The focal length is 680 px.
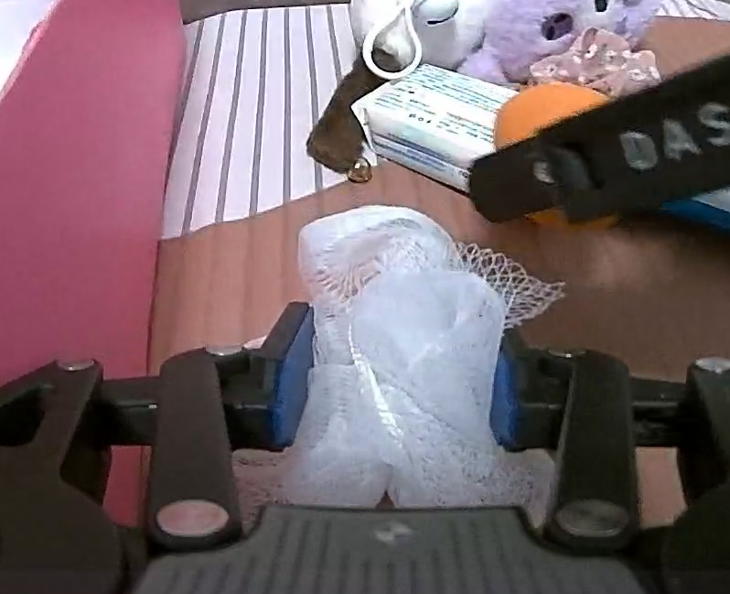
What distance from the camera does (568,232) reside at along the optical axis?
0.774 feet

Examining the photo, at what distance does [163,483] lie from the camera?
2.84 inches

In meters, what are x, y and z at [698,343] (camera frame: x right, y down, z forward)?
(0.104, 0.018, 0.198)

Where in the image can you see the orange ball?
[542,119]

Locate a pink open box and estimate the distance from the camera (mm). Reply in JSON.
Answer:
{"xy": [34, 110], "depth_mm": 114}

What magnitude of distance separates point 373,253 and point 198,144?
0.509ft

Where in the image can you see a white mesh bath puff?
(404, 329)

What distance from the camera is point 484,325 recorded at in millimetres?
142

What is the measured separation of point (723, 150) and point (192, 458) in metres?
0.07

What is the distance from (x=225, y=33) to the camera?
0.35 metres

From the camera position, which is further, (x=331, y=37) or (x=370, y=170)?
(x=331, y=37)

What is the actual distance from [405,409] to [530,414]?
1.38 inches

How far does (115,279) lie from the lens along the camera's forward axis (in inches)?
6.62

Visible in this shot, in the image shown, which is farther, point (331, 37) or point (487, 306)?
point (331, 37)

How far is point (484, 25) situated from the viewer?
0.913ft

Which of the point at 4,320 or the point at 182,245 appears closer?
the point at 4,320

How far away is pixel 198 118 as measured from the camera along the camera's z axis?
0.29 m

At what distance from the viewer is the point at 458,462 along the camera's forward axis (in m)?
0.13

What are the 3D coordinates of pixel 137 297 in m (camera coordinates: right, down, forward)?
(-0.066, 0.002, 0.192)

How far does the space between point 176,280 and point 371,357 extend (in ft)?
0.35
